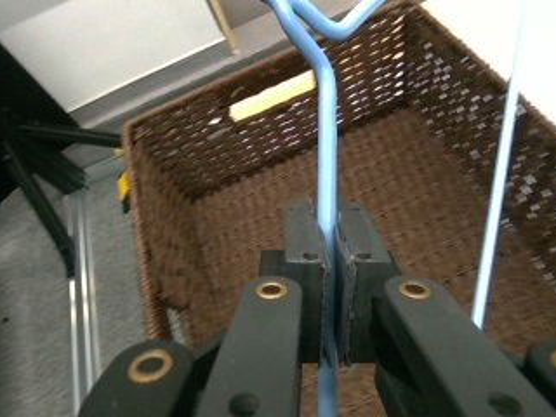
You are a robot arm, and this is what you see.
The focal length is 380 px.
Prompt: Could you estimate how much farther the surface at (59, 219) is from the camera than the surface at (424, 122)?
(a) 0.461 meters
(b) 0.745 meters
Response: b

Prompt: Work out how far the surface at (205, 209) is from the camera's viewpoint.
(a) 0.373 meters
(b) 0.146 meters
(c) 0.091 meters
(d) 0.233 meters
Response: a

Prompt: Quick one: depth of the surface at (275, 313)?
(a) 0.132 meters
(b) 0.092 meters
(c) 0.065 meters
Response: c

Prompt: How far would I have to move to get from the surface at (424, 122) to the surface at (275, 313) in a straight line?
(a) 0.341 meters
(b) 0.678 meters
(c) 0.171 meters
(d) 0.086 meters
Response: a

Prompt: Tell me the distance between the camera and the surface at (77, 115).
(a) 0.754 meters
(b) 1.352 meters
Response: b

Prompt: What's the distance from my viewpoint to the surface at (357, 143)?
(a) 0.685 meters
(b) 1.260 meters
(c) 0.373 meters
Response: c

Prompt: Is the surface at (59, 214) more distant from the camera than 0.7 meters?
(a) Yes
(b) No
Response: a

